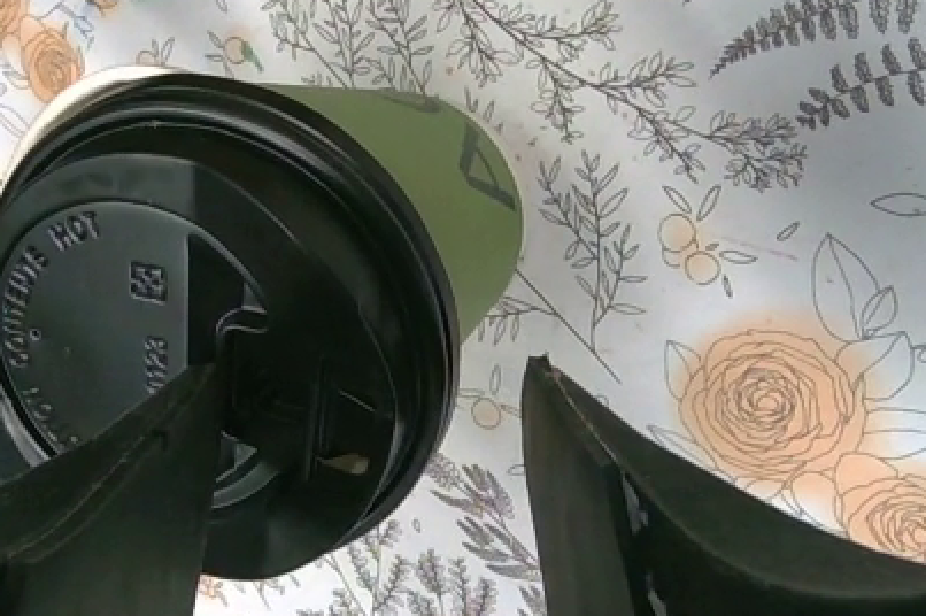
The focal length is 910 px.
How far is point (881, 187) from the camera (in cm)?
19.8
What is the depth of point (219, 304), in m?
0.141
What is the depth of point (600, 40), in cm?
22.0
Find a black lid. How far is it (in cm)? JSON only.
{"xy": [191, 224], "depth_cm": 13.6}
